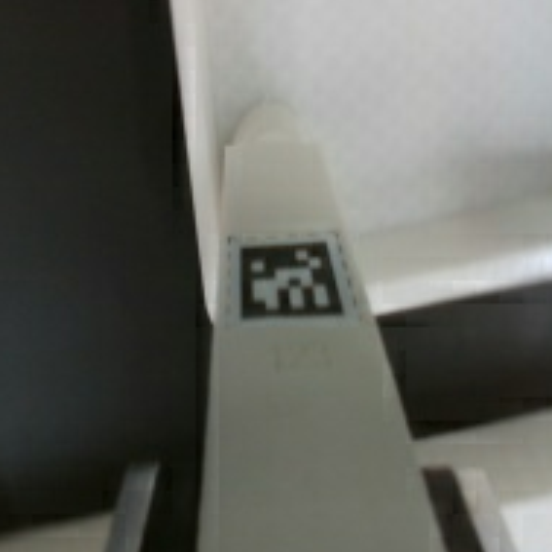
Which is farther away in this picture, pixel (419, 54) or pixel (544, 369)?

Pixel (544, 369)

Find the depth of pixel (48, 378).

19.6 centimeters

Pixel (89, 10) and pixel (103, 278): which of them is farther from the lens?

Pixel (103, 278)

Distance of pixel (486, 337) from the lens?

19.9 centimeters

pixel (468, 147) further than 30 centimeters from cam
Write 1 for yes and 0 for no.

0

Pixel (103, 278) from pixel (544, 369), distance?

18.9 centimeters

